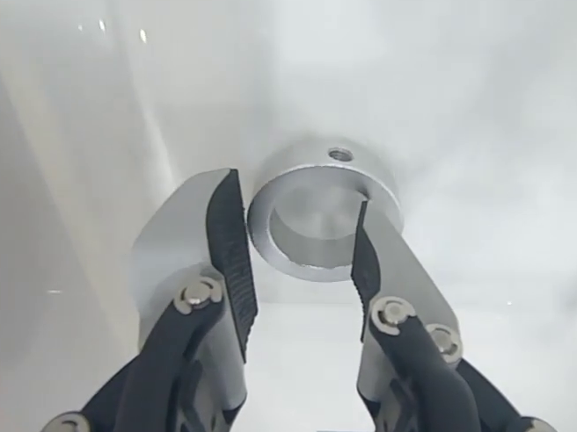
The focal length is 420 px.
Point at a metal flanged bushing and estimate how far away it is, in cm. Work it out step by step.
Position in the image: (311, 193)
Endpoints: (264, 258), (377, 156)
Span in pixels = sqrt((377 - 264)^2 + (258 - 156)^2) = 152 px
Real span ≈ 4.9 cm
Distance from the camera = focal length * real span / span in pixels = 420 * 4.9 / 152 = 13.5 cm
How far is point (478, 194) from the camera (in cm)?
14.6
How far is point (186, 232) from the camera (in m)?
0.107
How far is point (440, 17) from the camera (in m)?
0.111
